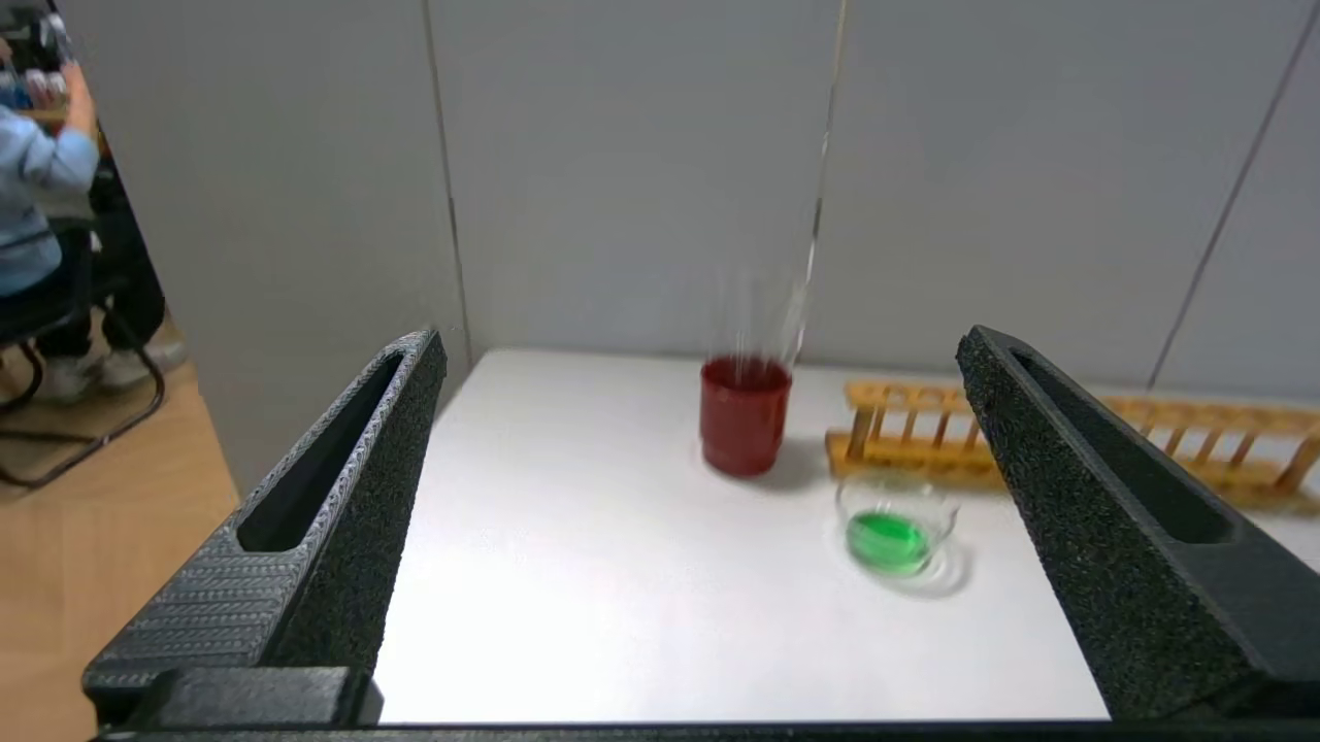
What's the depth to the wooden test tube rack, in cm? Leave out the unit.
65.5

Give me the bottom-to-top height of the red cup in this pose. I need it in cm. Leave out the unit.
8.6

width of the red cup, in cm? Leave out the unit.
7.3

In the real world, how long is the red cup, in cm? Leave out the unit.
10.8

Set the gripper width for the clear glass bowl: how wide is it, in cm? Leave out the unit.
8.9

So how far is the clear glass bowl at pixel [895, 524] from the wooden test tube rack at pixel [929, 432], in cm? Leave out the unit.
15.9

